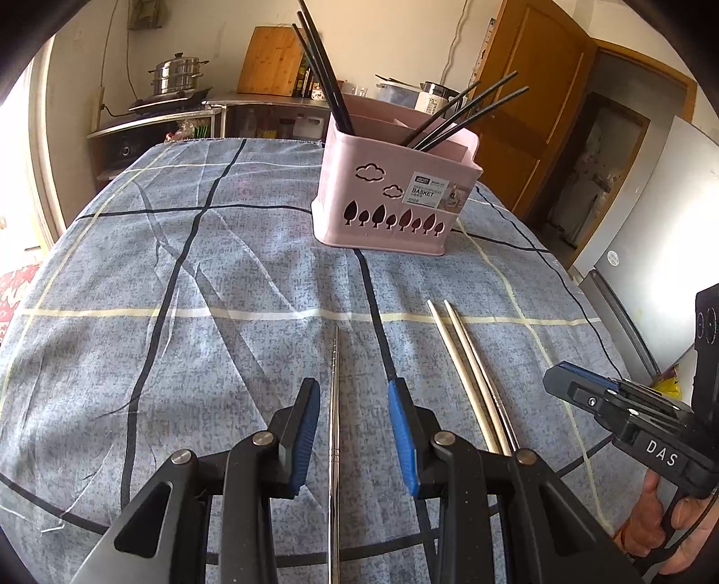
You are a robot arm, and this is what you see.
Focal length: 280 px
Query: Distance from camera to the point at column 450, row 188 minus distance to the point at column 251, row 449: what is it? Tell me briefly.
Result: By about 16.3 cm.
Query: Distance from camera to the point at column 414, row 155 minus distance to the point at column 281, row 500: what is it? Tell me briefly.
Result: By about 9.0 cm.
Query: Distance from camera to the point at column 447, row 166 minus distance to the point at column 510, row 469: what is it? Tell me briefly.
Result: By about 15.5 cm.
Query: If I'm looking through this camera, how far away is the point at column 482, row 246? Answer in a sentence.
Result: The point at column 482, row 246 sits about 33.6 cm away.
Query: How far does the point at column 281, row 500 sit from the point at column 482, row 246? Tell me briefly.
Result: Around 35.6 cm, point to point.
